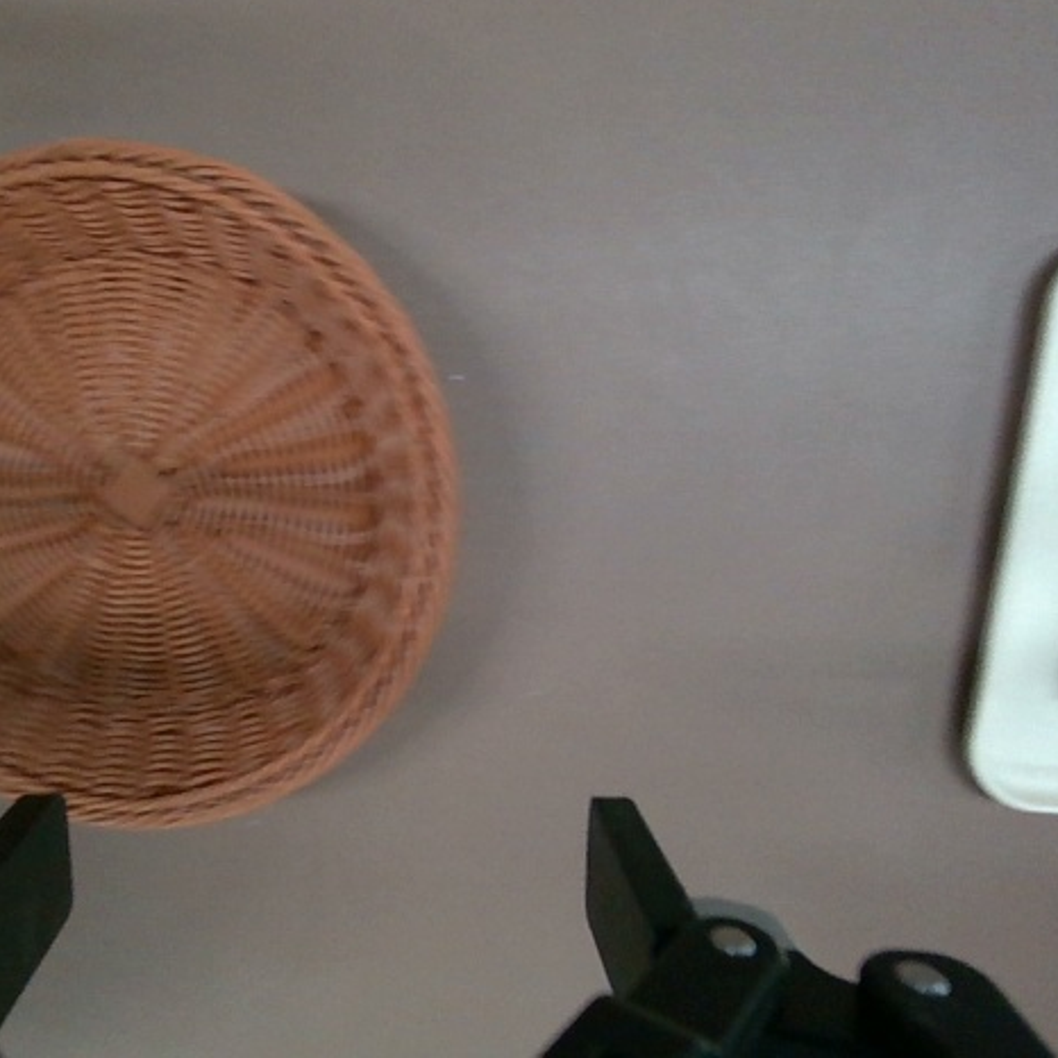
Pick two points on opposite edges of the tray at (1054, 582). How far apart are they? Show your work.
Actual span: about 24.1 cm
Edge pixels: (1039, 291), (1039, 811)
Span in the image = 811 - 291 = 520 px
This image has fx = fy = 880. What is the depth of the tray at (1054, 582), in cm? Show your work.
Distance from the camera = focal length * actual span / span in the image = 880 * 24.1 / 520 = 40.8 cm
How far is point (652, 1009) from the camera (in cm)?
8.8
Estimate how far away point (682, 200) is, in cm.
38.4
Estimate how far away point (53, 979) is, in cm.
47.6
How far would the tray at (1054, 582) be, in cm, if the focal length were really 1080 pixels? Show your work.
Distance from the camera = focal length * actual span / span in the image = 1080 * 24.1 / 520 = 50.1 cm
